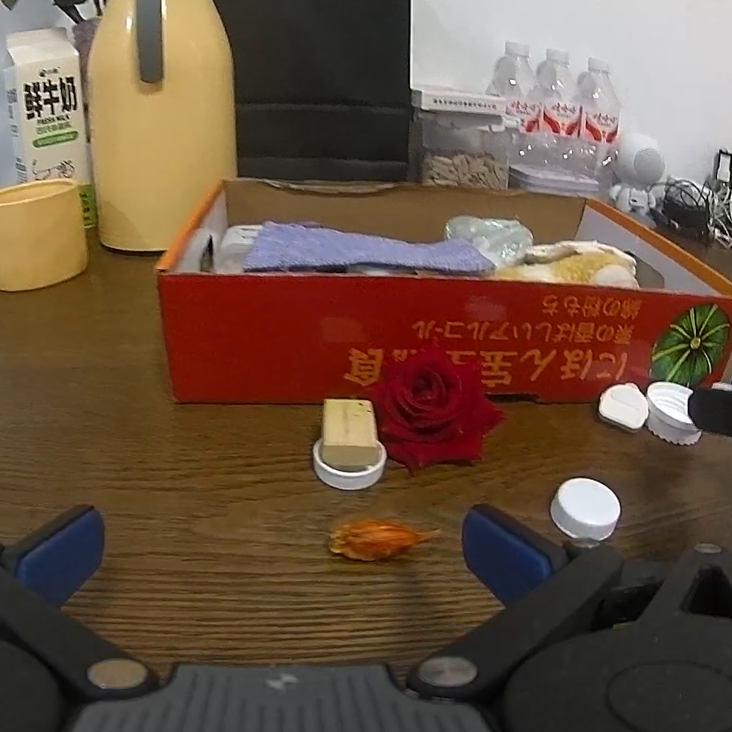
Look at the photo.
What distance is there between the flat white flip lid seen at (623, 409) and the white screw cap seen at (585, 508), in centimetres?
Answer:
8.7 centimetres
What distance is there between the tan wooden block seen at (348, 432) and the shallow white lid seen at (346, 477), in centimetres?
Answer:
1.8 centimetres
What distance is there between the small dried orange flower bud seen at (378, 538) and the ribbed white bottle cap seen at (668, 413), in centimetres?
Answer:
17.7 centimetres
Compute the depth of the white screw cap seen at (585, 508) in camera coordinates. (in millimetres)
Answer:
197 millimetres
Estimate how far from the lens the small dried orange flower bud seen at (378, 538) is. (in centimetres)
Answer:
19.0 centimetres
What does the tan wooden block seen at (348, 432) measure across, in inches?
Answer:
0.9 inches
